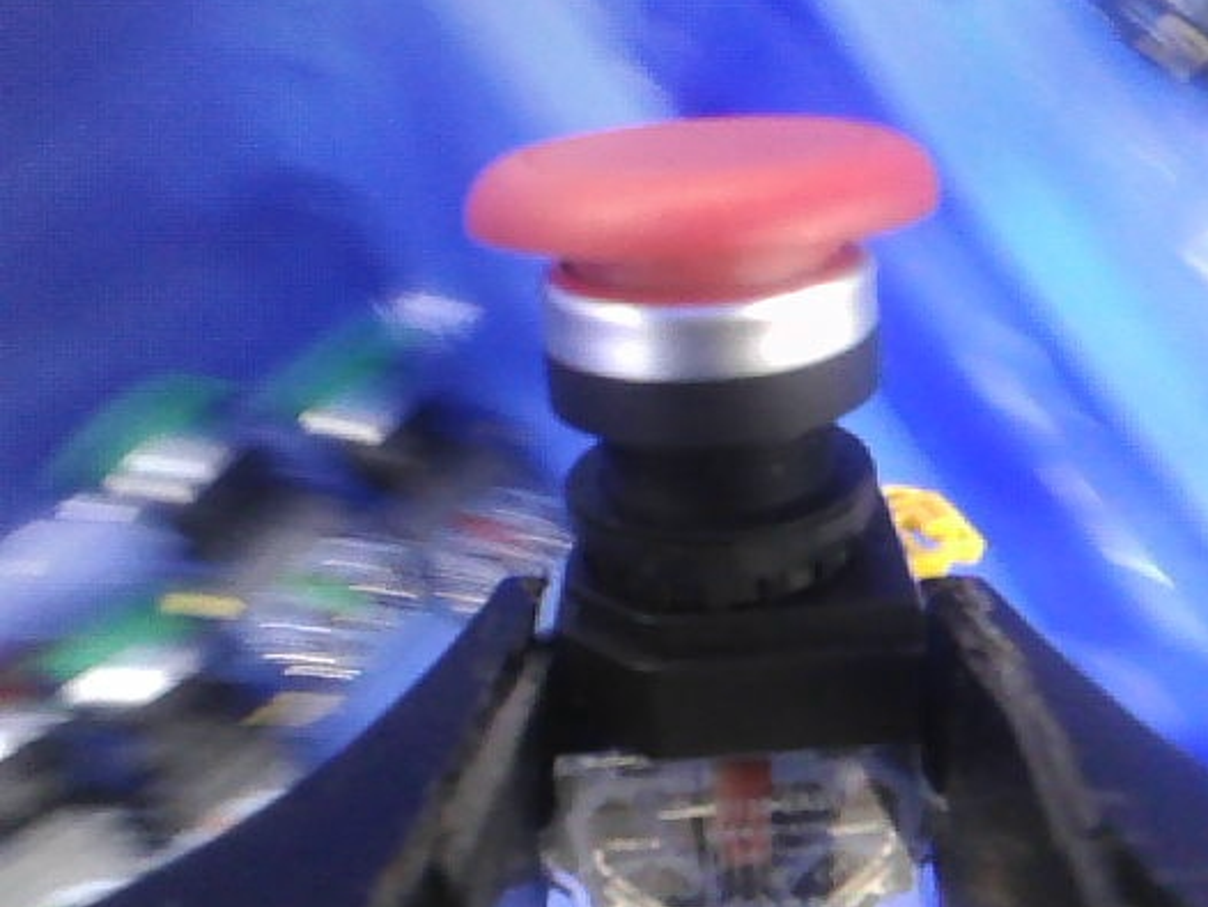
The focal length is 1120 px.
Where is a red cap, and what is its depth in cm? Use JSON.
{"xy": [713, 207], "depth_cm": 8.5}
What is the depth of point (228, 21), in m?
0.22
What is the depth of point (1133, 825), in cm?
7.2
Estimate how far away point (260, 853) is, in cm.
7.0
